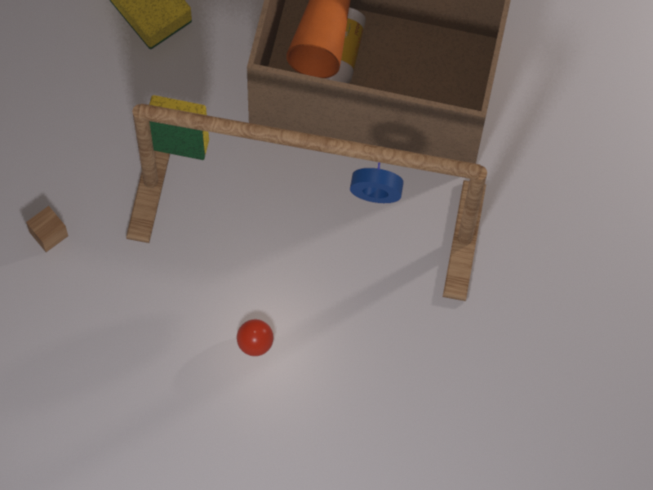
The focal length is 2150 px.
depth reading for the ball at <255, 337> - 2.66 meters
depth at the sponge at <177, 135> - 2.61 meters
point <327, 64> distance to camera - 2.77 meters
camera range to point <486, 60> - 2.84 meters
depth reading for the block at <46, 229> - 2.71 meters
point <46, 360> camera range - 2.69 meters
